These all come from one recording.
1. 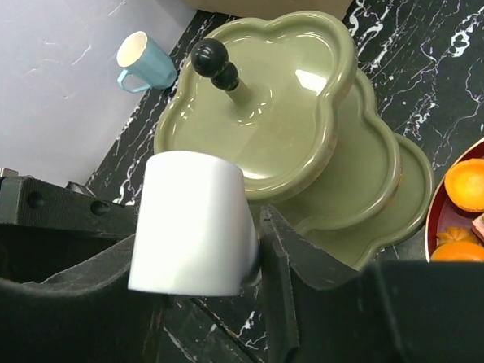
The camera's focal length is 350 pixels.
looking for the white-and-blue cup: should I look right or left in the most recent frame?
left

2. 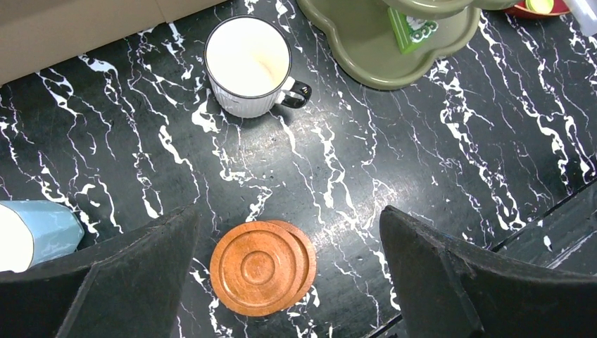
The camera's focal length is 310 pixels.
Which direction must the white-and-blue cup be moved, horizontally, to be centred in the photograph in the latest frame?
right

